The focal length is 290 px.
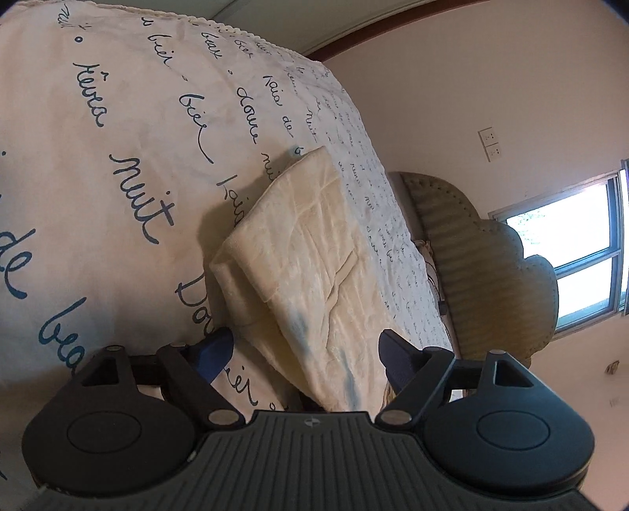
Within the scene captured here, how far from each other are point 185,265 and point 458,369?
12.8 centimetres

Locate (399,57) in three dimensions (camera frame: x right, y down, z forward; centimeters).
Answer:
(46.6, -108.8, 120.8)

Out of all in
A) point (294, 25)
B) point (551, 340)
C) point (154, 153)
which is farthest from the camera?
point (551, 340)

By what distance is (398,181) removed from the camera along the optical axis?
4.936 feet

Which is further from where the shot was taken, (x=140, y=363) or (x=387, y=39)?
(x=387, y=39)

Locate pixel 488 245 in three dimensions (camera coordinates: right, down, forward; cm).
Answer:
(101.0, -10.3, 144.7)

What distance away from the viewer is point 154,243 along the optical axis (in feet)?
0.405

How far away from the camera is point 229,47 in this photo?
0.218 metres

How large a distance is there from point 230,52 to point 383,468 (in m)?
0.309

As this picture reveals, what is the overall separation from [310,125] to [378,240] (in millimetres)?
241

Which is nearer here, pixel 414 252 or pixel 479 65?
pixel 414 252

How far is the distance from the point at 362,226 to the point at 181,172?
1.085 feet

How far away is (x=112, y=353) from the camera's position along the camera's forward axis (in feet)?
0.265

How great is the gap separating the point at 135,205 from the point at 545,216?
1947 mm

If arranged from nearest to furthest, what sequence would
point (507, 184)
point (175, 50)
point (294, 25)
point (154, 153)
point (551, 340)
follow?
point (154, 153) < point (175, 50) < point (294, 25) < point (507, 184) < point (551, 340)

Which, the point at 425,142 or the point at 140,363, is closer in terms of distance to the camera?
the point at 140,363

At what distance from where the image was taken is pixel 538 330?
5.053 feet

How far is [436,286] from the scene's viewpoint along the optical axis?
1377mm

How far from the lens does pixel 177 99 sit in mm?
149

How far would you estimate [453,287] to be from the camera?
5.310 feet

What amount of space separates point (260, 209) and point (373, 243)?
33.2cm

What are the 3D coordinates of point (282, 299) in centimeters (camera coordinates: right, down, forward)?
(-1.4, 1.8, 14.5)

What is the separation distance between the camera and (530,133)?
44.86 inches
